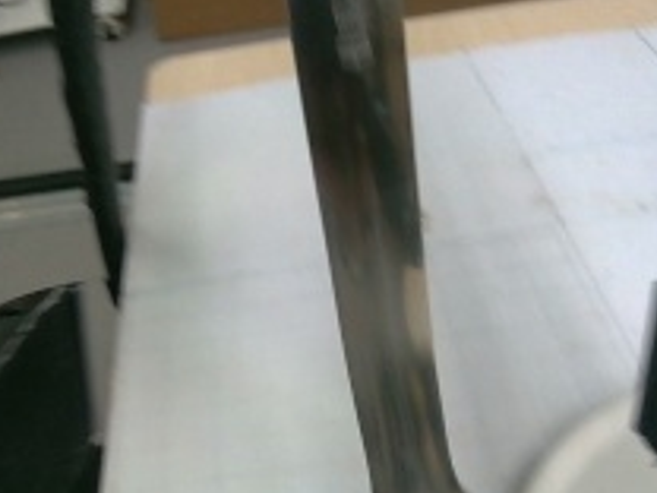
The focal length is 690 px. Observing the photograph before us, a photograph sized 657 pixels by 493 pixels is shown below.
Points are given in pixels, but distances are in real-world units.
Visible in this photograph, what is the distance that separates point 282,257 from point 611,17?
36.3 cm

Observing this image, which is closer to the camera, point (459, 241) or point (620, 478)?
point (620, 478)

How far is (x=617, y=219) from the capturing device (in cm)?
38.8

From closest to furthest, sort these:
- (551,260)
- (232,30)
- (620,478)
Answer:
(620,478) < (551,260) < (232,30)

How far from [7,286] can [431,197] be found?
3.705 feet

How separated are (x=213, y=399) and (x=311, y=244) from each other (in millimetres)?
112

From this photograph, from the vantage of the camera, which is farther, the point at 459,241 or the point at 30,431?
the point at 459,241

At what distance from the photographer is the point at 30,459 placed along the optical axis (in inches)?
3.11

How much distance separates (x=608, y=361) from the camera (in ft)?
1.049

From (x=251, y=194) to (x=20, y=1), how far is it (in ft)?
6.647

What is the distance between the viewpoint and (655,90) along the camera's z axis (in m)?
0.476

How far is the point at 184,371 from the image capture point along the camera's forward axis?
33.3cm

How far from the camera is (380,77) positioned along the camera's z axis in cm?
9.7

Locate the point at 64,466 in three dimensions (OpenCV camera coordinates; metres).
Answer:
(-0.035, 0.029, 0.088)

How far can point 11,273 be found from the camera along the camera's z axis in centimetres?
133.4

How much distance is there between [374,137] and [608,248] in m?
0.307

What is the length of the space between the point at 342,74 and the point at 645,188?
1.172 feet

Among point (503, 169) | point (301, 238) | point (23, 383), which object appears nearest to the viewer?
point (23, 383)

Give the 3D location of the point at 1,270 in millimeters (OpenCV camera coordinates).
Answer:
(-656, 47, 1341)

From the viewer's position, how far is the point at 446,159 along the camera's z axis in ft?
1.441

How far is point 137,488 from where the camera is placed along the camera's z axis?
28.8 centimetres

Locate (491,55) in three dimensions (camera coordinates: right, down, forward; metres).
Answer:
(0.120, -0.141, 0.528)
